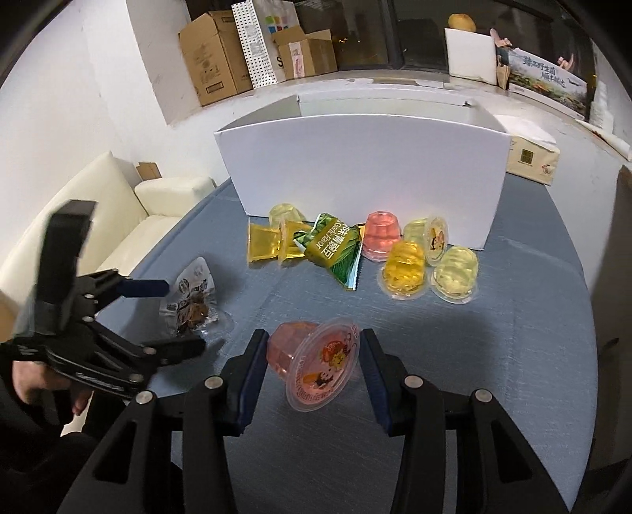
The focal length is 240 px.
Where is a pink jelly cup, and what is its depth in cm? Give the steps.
Location: (380, 229)
Edges: (378, 261), (385, 211)
Size in pixels = √((385 - 378)² + (261 - 211)²) = 50 px
Actual size ≈ 4.6 cm
Depth = focal length · actual size / size in pixels = 240 · 4.6 / 50 = 22.1 cm
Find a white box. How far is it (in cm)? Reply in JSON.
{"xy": [413, 159], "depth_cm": 16.6}
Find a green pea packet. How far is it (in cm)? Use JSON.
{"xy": [332, 245], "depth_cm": 20.3}
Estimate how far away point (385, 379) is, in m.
0.076
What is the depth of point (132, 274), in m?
0.285
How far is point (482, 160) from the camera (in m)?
0.136
